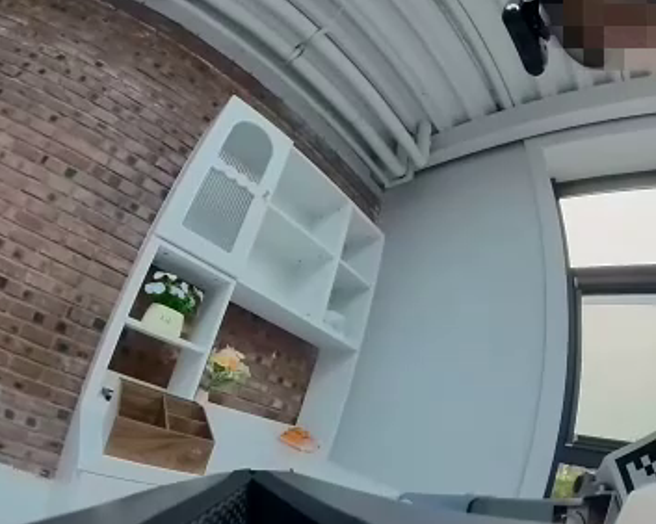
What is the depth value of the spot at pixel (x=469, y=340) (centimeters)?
137.4cm
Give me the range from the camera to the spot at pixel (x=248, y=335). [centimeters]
121.9cm
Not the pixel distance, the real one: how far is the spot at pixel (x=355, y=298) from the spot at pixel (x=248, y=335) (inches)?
22.8in
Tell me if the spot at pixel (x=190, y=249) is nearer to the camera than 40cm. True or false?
false
